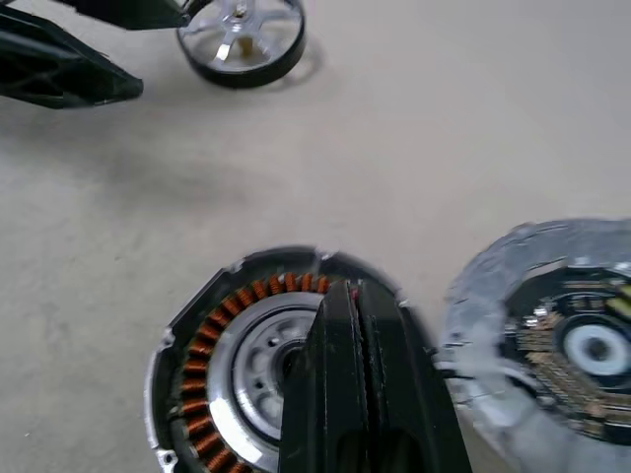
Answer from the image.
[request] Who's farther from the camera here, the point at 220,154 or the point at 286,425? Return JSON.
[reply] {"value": "point at 220,154"}
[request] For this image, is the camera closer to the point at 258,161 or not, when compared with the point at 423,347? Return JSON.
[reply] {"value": false}
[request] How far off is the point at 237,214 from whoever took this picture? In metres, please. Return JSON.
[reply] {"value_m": 0.18}
